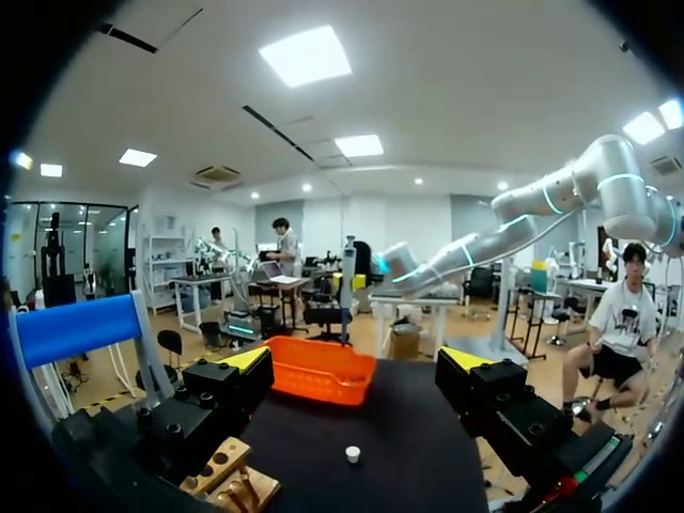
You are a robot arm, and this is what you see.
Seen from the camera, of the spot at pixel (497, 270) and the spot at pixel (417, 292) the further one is the spot at pixel (497, 270).
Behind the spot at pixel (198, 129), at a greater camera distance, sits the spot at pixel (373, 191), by 3.27m.
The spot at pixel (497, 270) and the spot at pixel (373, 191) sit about 3.39m from each other.
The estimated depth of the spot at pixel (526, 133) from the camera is 1.83m.
